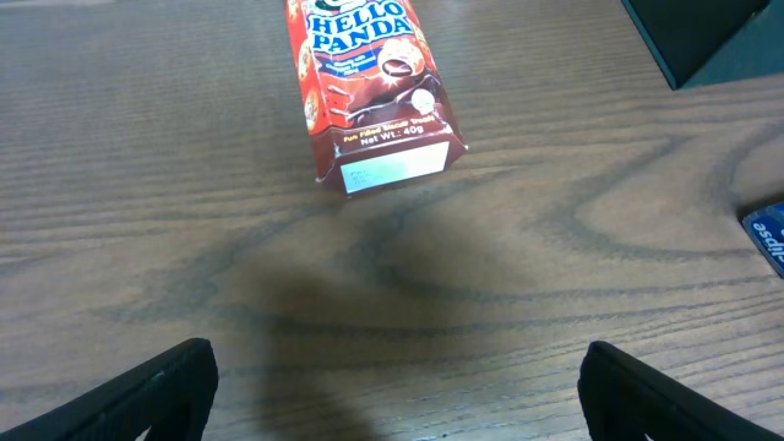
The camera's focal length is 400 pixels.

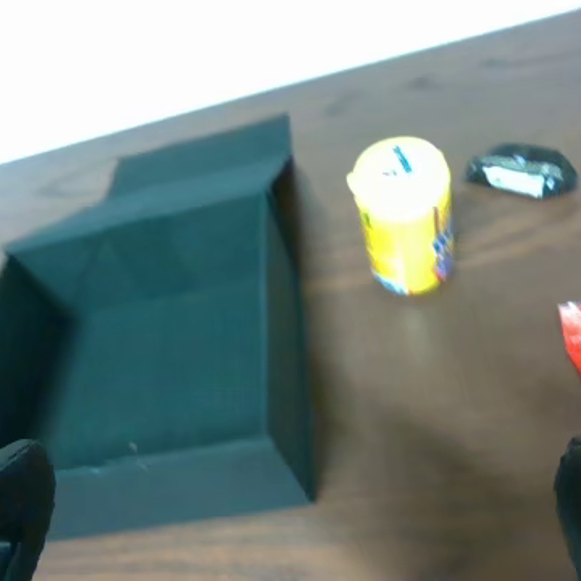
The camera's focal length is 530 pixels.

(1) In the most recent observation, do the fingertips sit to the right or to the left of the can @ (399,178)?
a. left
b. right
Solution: a. left
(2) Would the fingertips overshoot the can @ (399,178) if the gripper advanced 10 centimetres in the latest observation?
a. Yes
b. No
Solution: b. No
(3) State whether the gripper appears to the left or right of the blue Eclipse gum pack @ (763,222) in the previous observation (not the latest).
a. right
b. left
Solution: b. left
